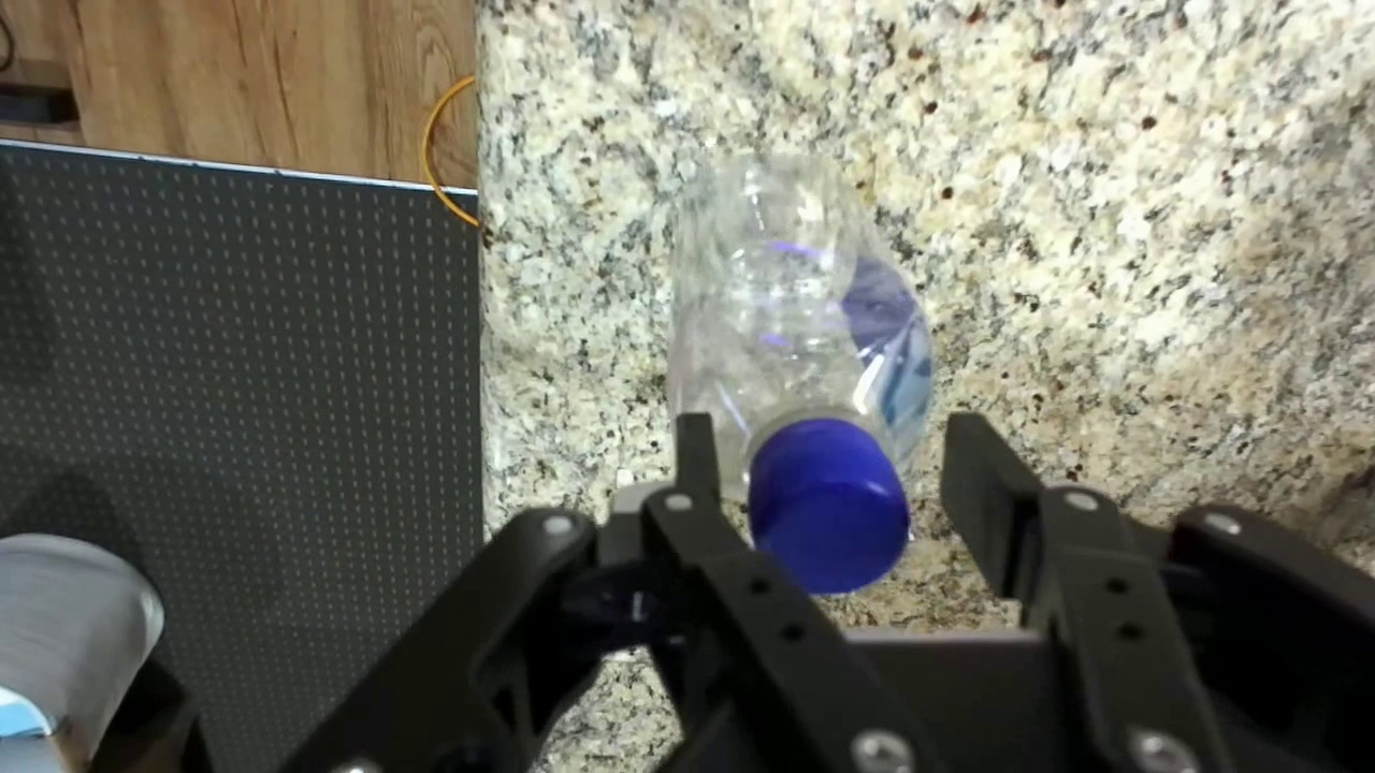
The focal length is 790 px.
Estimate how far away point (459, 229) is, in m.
1.184
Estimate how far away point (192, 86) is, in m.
1.086
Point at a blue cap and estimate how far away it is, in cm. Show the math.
Pixel: (827, 504)
Opposite edges: (792, 424), (858, 589)
Size in the image = √((858 - 792)² + (589 - 424)²) = 178 px
Physical size ≈ 3.3 cm
Distance from the camera = focal length × physical size / size in the image = 790 × 3.3 / 178 = 14.6 cm
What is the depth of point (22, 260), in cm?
119.3
